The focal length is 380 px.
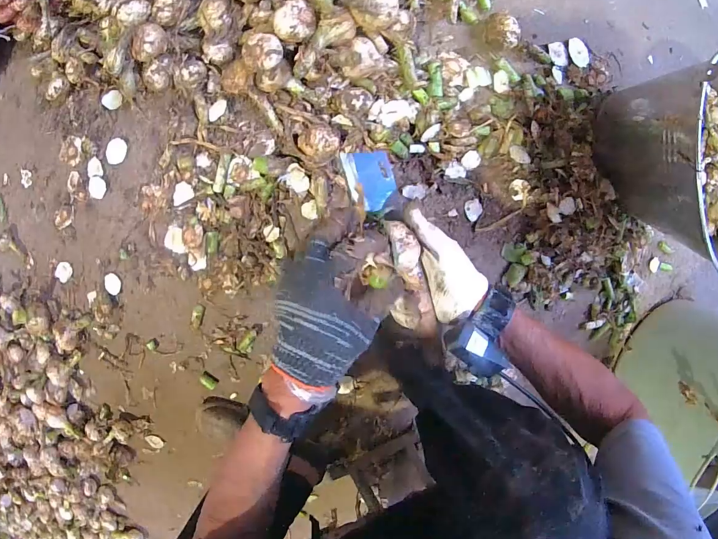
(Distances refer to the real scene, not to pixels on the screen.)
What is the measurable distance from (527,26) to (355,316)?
57.0cm

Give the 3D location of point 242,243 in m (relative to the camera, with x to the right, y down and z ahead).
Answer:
(-0.180, -0.041, 0.565)

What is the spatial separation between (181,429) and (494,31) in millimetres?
907

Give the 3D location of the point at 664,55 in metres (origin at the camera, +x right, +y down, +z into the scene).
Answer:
(0.675, -0.488, 0.522)

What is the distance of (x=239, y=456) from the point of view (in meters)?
0.321

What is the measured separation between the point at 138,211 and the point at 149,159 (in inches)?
3.43

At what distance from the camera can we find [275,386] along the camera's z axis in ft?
1.051

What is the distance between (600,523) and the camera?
15.9 centimetres

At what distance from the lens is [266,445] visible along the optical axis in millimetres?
318

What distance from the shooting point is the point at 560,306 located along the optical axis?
637mm

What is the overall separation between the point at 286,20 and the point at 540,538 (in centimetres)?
54.7

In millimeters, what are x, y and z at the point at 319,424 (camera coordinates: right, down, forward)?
(-73, 287, 654)

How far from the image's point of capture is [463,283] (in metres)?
0.377

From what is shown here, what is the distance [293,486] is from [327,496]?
0.240 metres

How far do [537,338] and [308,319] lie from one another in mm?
241

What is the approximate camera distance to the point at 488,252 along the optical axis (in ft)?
1.962

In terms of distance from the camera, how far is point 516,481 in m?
0.191

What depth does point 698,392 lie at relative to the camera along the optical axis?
419 mm
